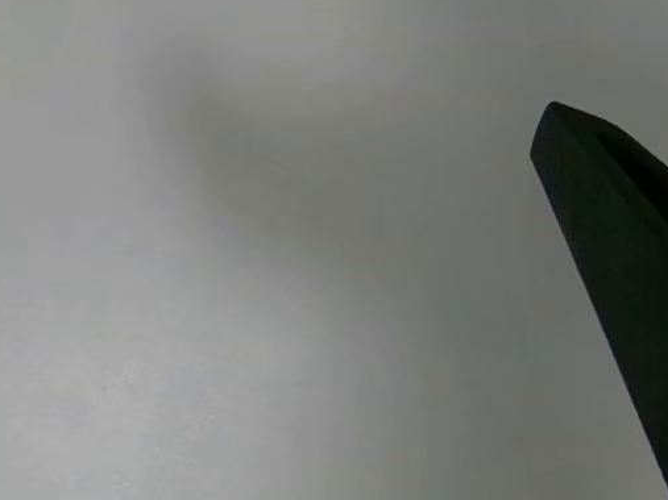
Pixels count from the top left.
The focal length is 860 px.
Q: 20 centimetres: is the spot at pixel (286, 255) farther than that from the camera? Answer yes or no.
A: yes
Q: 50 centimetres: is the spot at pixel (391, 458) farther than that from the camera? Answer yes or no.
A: no
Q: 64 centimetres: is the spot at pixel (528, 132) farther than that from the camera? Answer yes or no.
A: no
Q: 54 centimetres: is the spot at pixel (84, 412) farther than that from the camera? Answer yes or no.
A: no
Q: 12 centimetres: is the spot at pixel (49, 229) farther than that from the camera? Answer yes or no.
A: yes
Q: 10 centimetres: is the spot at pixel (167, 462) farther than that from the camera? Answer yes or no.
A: yes
